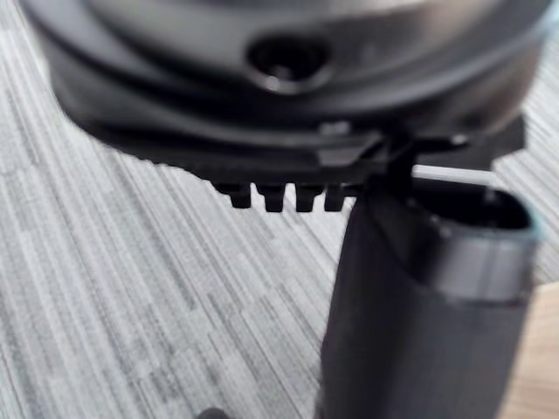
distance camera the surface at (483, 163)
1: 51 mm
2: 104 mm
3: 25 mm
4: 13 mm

1: 51 mm

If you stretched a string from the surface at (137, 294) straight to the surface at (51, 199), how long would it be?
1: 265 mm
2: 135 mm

1: 265 mm

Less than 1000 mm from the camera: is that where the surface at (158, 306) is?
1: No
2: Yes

2: Yes

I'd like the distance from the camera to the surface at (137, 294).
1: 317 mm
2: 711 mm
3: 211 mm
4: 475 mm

4: 475 mm

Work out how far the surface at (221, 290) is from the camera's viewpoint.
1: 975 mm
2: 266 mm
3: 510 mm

3: 510 mm

